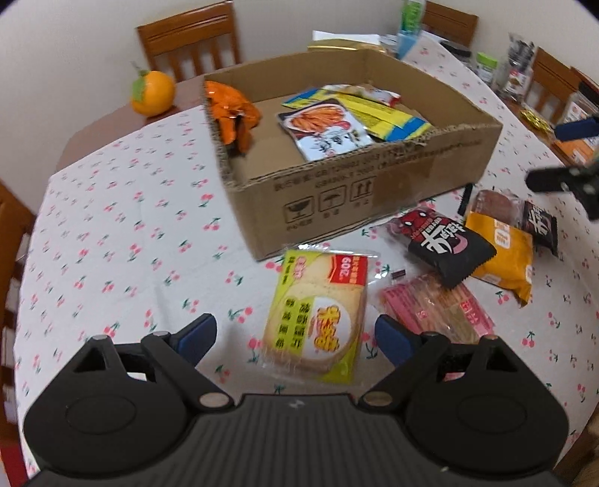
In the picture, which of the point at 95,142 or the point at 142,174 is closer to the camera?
the point at 142,174

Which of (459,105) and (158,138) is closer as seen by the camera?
(459,105)

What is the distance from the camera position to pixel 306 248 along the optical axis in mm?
211

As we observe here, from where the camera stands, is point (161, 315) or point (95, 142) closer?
point (161, 315)

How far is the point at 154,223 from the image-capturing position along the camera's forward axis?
24.2 cm

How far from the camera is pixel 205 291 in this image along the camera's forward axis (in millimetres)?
200

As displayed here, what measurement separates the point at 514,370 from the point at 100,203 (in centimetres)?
37.8

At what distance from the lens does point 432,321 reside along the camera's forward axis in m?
0.15

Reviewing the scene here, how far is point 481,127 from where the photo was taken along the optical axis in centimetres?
17.6

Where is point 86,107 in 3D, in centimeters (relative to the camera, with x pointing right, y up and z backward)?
(-89.9, 61.9, -81.9)

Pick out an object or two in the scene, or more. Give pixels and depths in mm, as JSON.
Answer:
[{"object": "open cardboard box", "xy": [430, 165], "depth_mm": 192}, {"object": "orange pack", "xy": [501, 251], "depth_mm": 172}, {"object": "yellow-green cracker pack", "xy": [318, 318], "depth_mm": 160}, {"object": "orange fruit", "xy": [152, 92], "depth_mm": 337}, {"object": "pink pack", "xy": [438, 311], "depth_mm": 153}, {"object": "orange bag", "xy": [234, 111], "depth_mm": 242}]

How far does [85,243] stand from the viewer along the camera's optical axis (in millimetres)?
236

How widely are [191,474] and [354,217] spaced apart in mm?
195

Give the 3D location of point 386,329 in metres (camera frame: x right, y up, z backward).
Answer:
(0.042, -0.036, -0.122)

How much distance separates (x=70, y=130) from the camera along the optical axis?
2.777 feet

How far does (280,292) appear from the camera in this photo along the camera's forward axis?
0.575ft

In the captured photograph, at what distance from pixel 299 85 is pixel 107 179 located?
290mm

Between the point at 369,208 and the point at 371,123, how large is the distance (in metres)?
0.11
